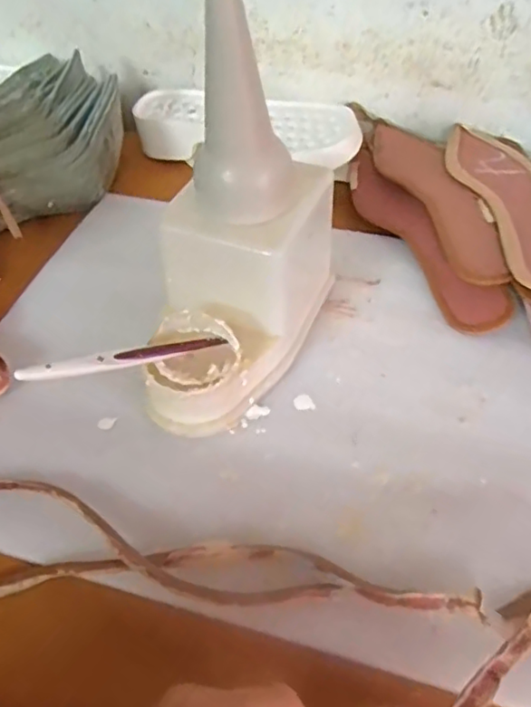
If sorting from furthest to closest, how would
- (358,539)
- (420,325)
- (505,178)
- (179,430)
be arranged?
(505,178)
(420,325)
(179,430)
(358,539)

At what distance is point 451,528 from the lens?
372 mm

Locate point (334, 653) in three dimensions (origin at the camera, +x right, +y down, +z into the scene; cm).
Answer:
(3.7, 16.1, 32.0)

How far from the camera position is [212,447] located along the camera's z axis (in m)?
0.42

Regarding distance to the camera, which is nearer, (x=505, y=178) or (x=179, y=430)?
(x=179, y=430)

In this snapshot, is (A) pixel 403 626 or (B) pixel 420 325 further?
(B) pixel 420 325

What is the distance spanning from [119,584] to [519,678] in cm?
22.5

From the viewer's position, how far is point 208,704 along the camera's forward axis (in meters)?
0.24

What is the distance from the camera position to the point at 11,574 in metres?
0.36

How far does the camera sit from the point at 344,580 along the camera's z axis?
349 mm

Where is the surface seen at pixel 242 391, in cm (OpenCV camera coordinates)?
(-1.6, 2.7, 42.2)

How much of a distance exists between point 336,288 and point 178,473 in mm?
214

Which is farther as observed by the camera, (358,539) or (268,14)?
(268,14)

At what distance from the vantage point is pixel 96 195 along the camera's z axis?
59.2 cm

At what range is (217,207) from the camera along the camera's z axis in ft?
1.33

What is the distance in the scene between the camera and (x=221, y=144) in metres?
0.38

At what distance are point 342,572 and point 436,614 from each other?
0.06 m

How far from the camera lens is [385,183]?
58.5 cm

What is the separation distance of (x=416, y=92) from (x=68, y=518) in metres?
0.53

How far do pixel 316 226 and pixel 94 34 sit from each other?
16.46 inches

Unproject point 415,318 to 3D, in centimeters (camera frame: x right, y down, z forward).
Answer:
(12.4, -2.9, 49.3)

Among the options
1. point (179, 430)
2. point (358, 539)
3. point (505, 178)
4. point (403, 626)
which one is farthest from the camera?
point (505, 178)

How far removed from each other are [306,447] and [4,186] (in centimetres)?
37.4
